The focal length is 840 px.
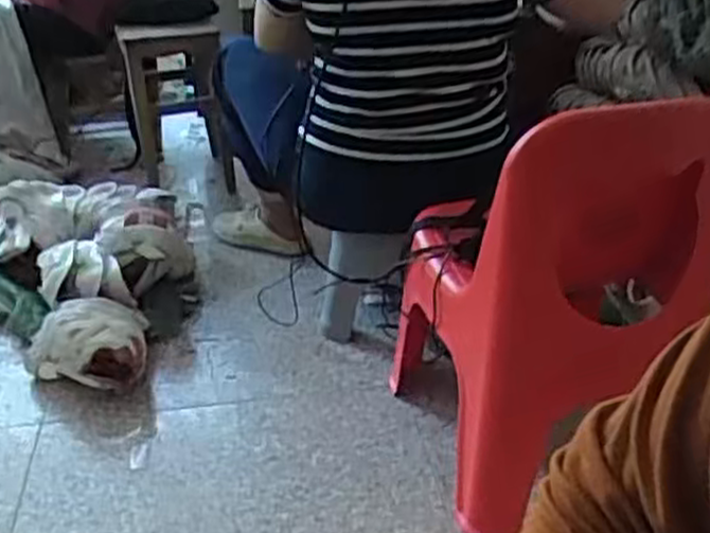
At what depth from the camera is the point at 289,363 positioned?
56.69 inches

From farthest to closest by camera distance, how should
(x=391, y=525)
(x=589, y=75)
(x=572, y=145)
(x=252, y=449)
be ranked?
(x=589, y=75) → (x=252, y=449) → (x=391, y=525) → (x=572, y=145)

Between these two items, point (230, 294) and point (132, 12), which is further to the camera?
point (132, 12)

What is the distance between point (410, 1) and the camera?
1.239 meters

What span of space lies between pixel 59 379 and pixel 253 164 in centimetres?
55.6

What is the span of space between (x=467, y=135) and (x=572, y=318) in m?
0.378

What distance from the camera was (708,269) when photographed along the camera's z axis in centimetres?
106.8

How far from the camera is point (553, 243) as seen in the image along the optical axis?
984 millimetres

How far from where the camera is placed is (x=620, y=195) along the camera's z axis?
963 millimetres

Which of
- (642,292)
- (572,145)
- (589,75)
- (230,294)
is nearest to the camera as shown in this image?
(572,145)

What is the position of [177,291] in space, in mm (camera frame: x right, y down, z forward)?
(-336, 48, 1598)

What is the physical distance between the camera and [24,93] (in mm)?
2110

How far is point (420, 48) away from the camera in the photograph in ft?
4.106

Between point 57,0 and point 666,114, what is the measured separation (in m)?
1.586

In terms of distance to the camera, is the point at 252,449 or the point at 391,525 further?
the point at 252,449

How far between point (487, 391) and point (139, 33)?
1228mm

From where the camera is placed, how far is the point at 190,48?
6.412 feet

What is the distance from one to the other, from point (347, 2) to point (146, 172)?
1095 millimetres

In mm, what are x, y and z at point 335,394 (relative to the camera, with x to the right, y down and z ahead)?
(-32, 210, 1370)

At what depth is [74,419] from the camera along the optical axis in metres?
1.330

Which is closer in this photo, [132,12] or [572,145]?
[572,145]

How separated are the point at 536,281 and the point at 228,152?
0.887 m

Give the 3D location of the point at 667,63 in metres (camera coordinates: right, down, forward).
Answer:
(0.618, -0.403, 1.660)
